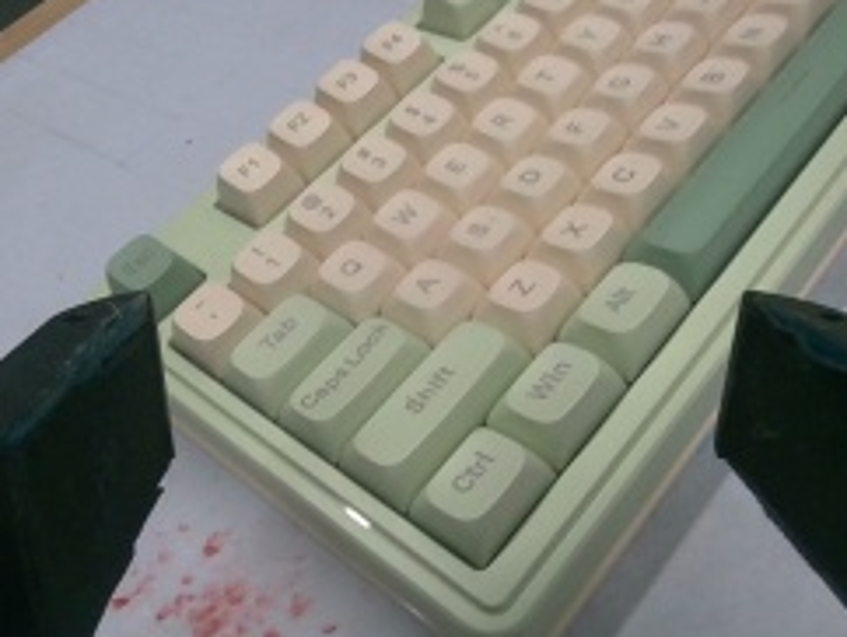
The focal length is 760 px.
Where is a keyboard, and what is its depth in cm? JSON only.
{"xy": [593, 152], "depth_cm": 17.7}
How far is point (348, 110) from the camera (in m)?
0.203
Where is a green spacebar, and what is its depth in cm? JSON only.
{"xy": [698, 232], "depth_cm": 15.6}
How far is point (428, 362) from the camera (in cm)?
15.4
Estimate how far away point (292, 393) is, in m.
0.157
